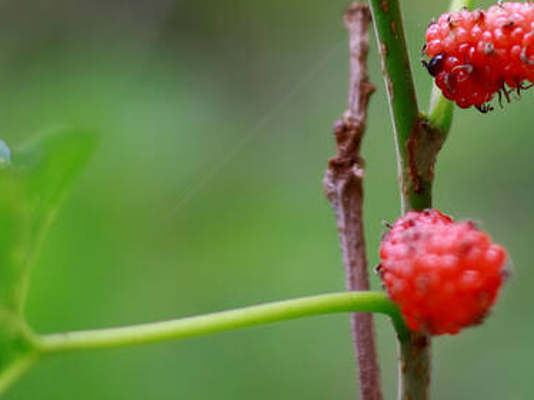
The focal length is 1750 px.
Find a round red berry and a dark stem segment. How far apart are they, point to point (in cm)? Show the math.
Round red berry: at (440, 270), depth ~ 16.4 cm
Dark stem segment: at (354, 230), depth ~ 18.3 cm
Offset across the image ~ 0.9 cm
Depth offset = 18.3 - 16.4 = 1.9 cm
Total distance = sqrt(offset across the image**2 + depth offset**2) = sqrt(0.9**2 + 1.9**2) = 2.1 cm
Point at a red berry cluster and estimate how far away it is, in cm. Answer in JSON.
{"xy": [521, 49], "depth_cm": 18.5}
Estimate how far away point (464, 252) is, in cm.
16.7
